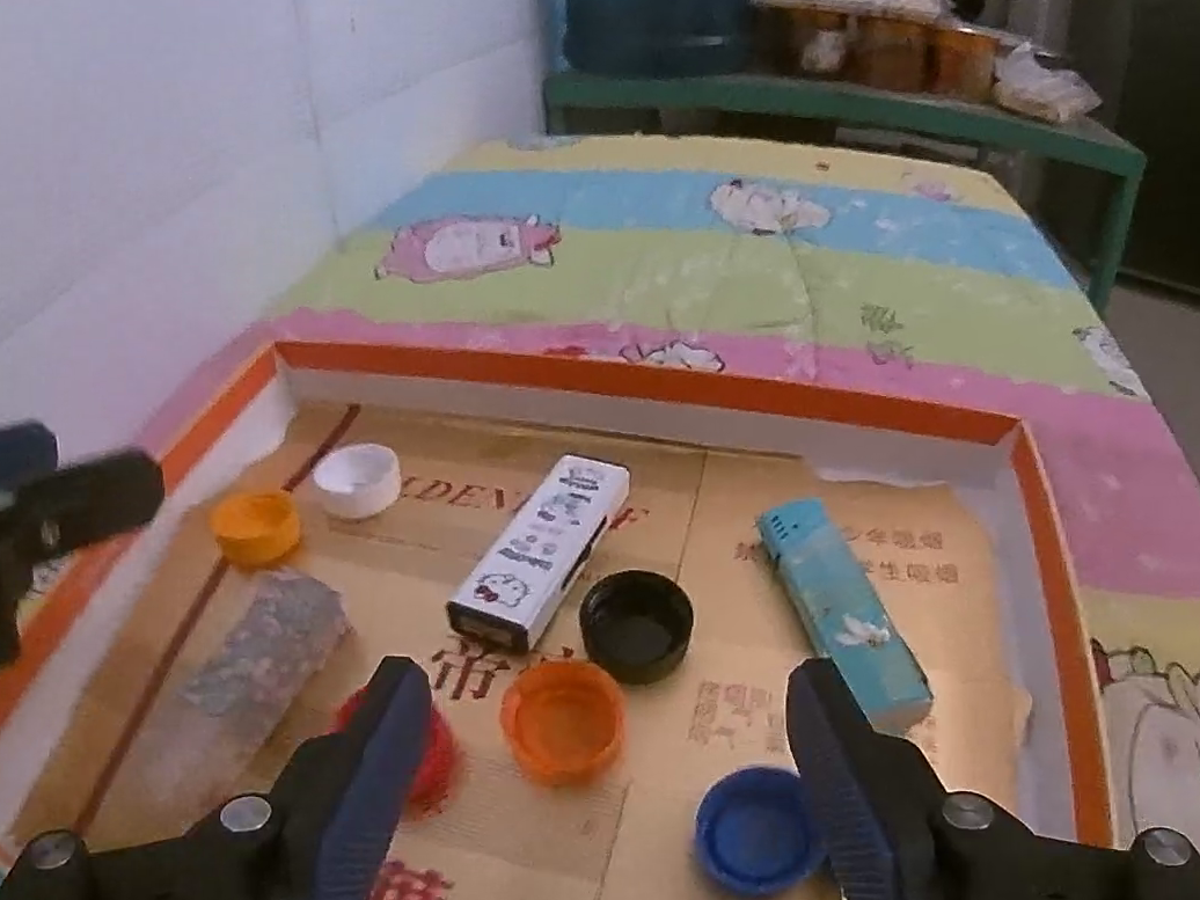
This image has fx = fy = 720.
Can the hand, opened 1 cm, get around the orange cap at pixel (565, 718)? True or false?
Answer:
false
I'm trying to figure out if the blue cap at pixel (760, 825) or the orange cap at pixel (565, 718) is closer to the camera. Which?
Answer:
the blue cap
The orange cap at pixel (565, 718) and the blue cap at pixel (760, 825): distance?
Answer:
5.5 cm
